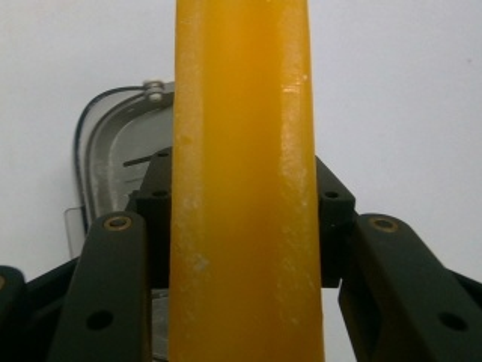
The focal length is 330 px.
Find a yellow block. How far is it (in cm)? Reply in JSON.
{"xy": [244, 312], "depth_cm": 6.9}
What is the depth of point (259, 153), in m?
0.074
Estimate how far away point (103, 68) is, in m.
0.197
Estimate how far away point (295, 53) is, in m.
0.078
